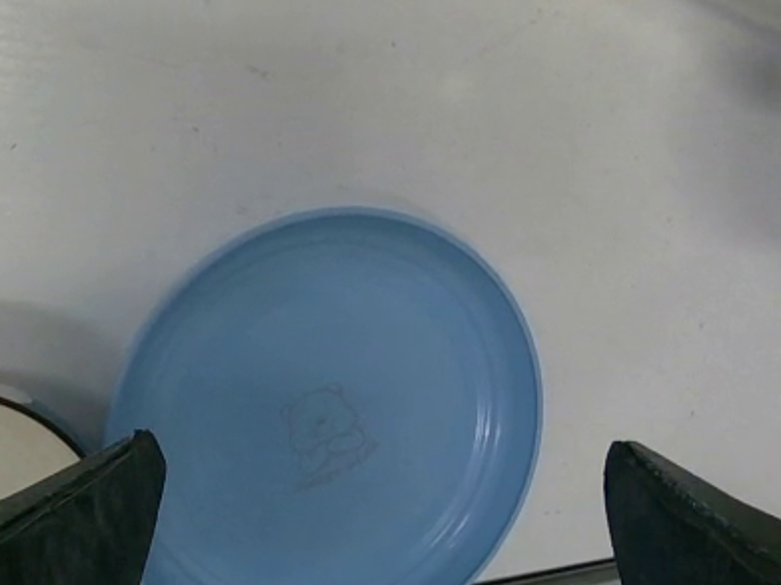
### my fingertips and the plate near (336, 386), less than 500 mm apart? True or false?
True

